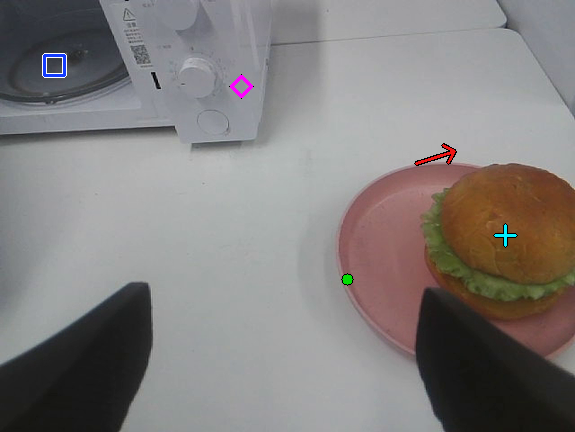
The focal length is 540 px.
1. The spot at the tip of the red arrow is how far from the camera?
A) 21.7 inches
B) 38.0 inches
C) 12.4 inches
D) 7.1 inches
A
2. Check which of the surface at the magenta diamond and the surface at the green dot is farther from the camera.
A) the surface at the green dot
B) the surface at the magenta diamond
B
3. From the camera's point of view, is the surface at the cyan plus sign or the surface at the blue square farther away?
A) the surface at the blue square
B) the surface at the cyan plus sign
A
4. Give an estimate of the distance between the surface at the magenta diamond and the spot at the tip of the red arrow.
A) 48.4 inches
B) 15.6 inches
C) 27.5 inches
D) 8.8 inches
D
